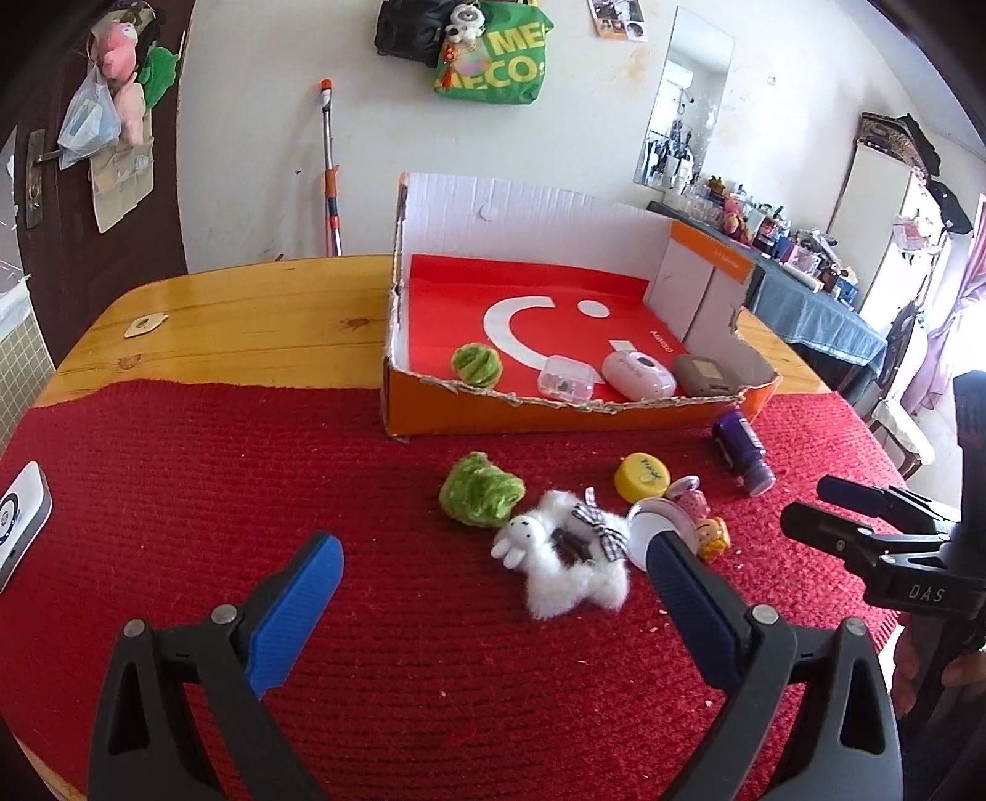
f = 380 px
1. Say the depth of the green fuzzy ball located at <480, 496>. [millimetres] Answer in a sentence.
In this image, the depth of the green fuzzy ball located at <480, 496> is roughly 154 millimetres.
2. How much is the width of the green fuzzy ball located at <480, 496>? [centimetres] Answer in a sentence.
To fit around the green fuzzy ball located at <480, 496>, the fingers should spread 3.2 centimetres.
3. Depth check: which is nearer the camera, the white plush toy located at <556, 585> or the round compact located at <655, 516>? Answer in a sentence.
Between the white plush toy located at <556, 585> and the round compact located at <655, 516>, the lens is nearest to the white plush toy.
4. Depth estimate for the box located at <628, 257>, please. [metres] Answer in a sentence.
The distance between the lens and the box located at <628, 257> is 0.353 metres.
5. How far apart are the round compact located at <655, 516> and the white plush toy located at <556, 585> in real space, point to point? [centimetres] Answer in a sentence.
In the real scene, the round compact located at <655, 516> and the white plush toy located at <556, 585> are separated by 7.6 centimetres, point to point.
